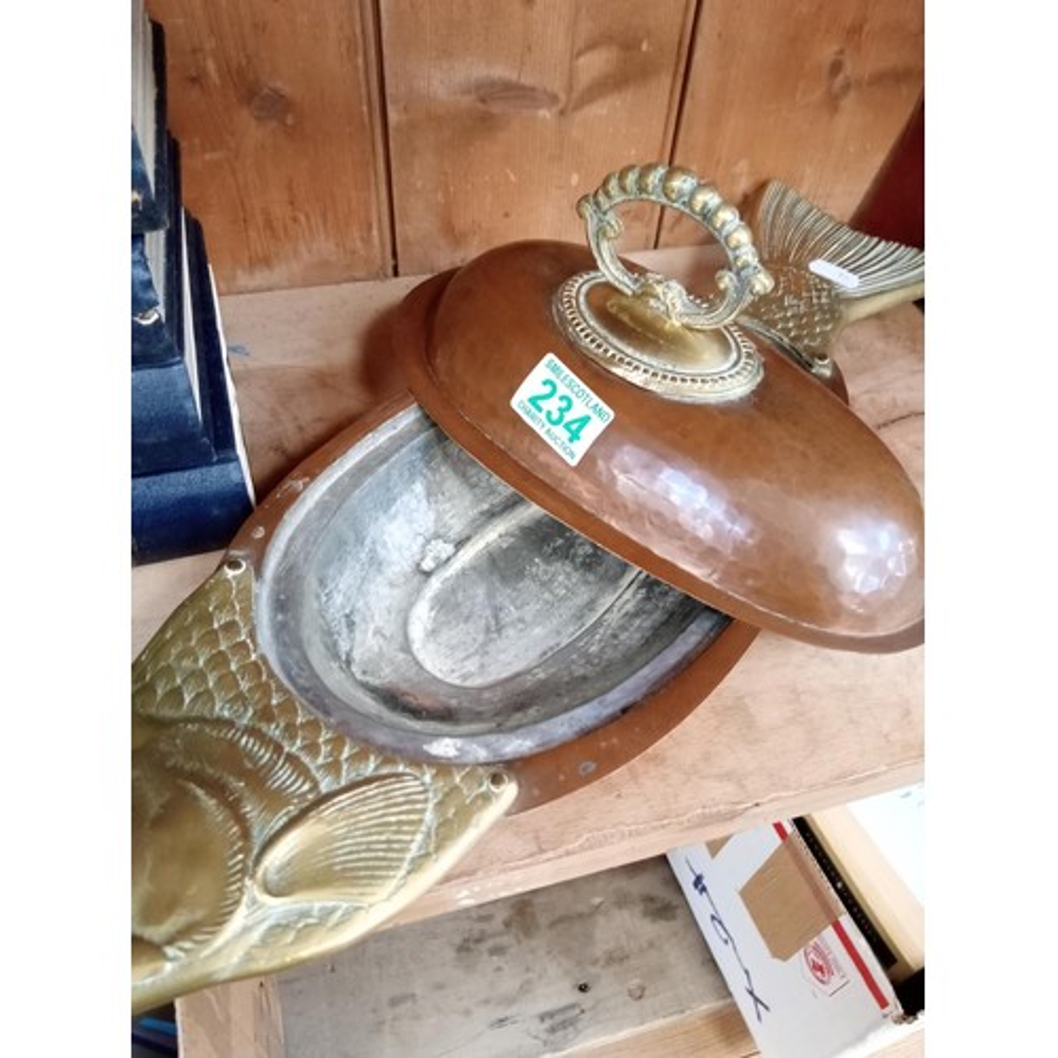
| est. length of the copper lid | 260 mm |
